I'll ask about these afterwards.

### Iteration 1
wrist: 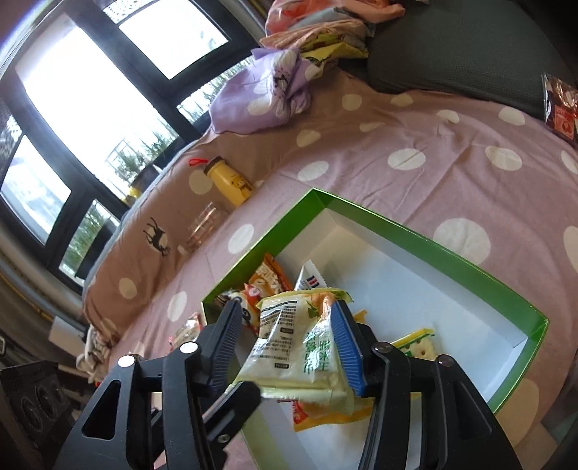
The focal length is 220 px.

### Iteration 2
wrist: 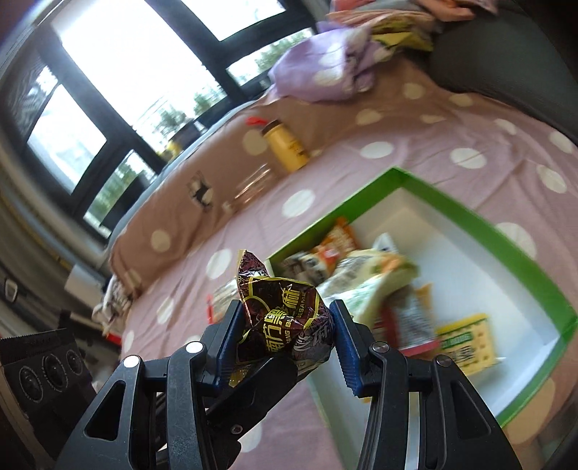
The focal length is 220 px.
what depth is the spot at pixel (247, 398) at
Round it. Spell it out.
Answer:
Three inches
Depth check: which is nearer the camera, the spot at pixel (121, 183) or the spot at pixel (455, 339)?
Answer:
The spot at pixel (455, 339)
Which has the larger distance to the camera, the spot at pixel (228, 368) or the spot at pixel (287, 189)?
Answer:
The spot at pixel (287, 189)
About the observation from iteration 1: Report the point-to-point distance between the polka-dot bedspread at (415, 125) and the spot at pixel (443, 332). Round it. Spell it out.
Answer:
Fifteen inches
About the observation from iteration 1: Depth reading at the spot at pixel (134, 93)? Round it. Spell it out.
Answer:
Thirty inches
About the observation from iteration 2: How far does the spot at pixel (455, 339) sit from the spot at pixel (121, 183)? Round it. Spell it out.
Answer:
Fifty-eight inches
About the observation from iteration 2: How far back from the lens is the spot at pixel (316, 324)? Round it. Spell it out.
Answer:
Three inches
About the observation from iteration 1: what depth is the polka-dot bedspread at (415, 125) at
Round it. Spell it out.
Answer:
Thirteen inches
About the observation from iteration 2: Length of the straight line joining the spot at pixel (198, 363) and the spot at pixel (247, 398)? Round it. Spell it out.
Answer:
One inch
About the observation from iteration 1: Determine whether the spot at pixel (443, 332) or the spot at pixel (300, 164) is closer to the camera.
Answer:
The spot at pixel (443, 332)
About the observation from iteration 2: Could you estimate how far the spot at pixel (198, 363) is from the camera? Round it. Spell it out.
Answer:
Three inches
